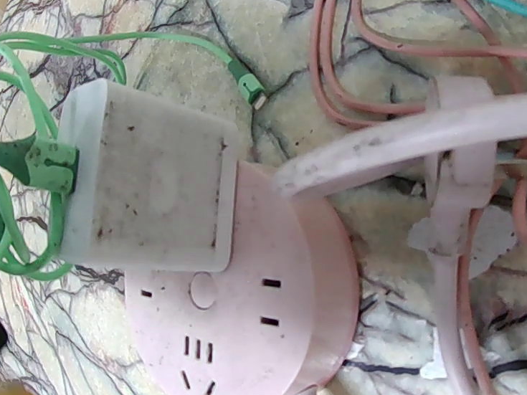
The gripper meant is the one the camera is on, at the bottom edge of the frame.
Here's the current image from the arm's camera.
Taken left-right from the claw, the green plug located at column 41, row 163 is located 8 cm left.
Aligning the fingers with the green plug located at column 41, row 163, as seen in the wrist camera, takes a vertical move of 3 cm up.
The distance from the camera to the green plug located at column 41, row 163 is 11 cm.
